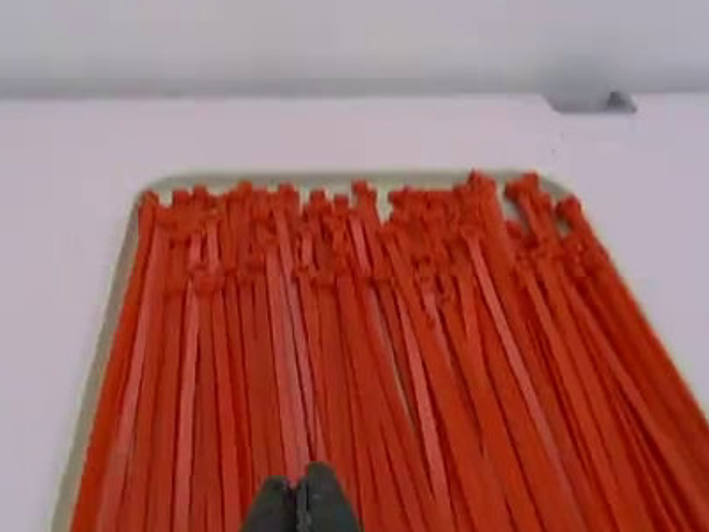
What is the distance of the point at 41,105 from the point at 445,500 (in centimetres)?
41.3

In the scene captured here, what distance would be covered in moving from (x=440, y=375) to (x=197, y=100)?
317 millimetres

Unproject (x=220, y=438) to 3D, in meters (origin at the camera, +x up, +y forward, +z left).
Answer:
(-0.070, 0.276, 0.054)

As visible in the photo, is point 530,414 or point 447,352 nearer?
point 530,414

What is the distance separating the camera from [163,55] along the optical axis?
0.522 m

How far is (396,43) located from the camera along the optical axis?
539mm

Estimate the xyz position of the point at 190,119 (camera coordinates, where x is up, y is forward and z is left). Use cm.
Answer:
(10.7, 49.5, 12.0)

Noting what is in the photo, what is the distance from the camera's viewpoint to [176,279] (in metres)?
0.346

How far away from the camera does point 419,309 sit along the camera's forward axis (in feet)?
1.097

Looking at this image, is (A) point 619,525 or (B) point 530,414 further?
(B) point 530,414

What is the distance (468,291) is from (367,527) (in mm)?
135

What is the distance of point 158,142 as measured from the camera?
0.466 m

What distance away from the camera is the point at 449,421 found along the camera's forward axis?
0.942 ft

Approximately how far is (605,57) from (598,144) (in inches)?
4.28

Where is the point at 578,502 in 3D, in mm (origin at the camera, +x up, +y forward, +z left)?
(-88, 266, -83)

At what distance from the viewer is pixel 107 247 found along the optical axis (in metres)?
0.372

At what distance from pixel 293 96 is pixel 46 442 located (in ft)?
1.179

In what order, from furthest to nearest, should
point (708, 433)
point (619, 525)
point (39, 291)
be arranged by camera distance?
1. point (39, 291)
2. point (708, 433)
3. point (619, 525)

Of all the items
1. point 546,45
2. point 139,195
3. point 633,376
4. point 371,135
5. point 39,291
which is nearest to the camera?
point 633,376

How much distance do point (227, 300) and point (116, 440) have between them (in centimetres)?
9.1

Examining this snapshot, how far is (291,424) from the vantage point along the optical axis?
28.2 centimetres

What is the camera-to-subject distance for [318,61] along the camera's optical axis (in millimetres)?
539

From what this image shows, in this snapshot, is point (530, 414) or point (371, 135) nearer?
point (530, 414)
